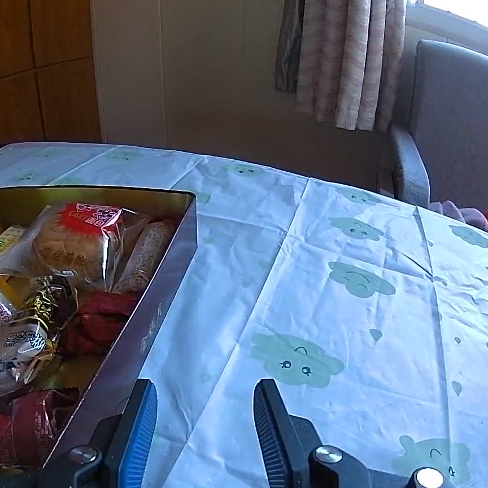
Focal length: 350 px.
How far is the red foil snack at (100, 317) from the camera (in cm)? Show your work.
Physical size ~ 5.1 cm
Edges: (77, 355), (115, 293)
Size in the image = sqrt((115 - 77)**2 + (355 - 293)**2) = 73 px
Depth = focal length * physical size / size in the image = 350 * 5.1 / 73 = 24.5 cm
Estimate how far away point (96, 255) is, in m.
0.27
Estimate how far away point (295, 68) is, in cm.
106.3
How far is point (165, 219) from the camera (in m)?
0.32
